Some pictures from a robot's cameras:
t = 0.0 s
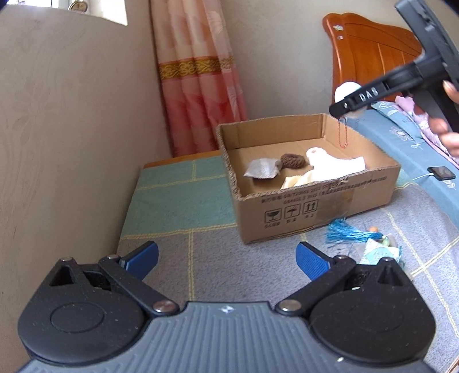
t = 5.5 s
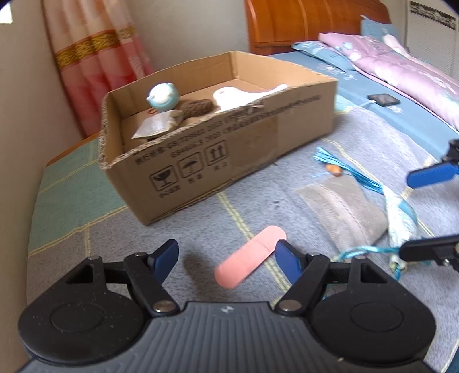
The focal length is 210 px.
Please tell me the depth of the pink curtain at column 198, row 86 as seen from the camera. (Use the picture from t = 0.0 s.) Somewhere near 71.0 cm.
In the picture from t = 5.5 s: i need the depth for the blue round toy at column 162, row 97 28.0 cm from the camera.
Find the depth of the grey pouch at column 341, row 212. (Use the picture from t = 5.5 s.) Its depth is about 15.1 cm.
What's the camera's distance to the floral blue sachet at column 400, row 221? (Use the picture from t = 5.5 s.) The depth is 12.6 cm.
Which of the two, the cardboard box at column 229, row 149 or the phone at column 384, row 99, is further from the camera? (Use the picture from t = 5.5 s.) The more distant is the phone.
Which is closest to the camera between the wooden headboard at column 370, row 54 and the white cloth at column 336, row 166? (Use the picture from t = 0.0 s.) It's the white cloth.
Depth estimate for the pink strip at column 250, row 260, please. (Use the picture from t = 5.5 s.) It's 15.5 cm away.
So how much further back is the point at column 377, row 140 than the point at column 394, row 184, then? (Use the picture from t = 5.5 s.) About 4.8 cm further away.
